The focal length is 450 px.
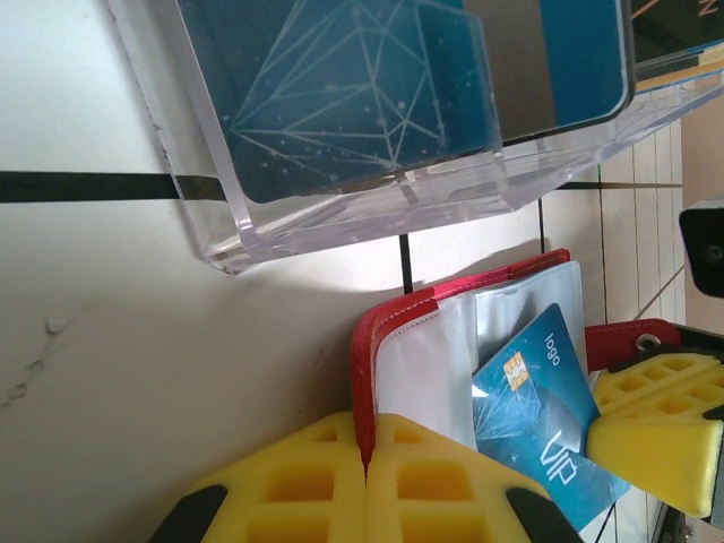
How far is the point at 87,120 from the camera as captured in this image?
6.2 cm

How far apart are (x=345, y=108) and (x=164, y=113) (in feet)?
0.10

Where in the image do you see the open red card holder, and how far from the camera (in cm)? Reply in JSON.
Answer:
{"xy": [360, 362], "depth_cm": 8.9}

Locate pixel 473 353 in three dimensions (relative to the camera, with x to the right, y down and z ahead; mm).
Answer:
(34, 23, 132)

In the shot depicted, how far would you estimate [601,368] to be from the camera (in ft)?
0.66

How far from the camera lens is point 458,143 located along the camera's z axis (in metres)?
0.06

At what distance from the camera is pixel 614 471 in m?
0.16

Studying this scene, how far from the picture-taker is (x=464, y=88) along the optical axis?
58 millimetres

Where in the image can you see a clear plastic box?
[187, 136]

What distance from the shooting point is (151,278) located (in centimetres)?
6.9

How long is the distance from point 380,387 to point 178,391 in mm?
46

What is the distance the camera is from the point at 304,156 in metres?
0.07

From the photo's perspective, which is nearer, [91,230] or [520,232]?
[91,230]

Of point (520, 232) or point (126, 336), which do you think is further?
point (520, 232)

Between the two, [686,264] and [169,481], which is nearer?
[169,481]

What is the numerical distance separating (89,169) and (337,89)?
3.6 cm

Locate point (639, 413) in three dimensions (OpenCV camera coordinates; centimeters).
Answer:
(9.8, 4.9, 15.5)

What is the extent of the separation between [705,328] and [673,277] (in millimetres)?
163

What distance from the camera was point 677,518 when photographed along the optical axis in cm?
43.8

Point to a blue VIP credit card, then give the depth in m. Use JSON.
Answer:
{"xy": [549, 434], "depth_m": 0.151}
